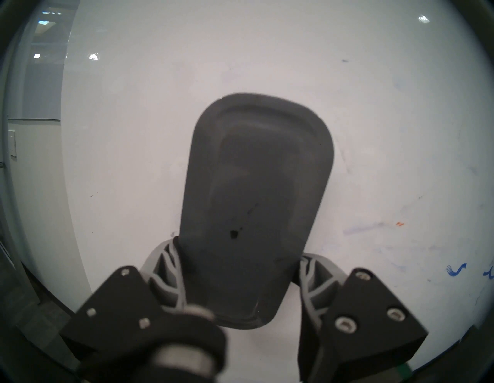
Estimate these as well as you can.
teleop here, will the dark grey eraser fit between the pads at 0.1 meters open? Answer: yes
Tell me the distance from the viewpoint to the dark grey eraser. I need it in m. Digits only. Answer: 0.086
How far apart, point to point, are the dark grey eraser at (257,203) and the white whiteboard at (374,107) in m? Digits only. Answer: 0.071
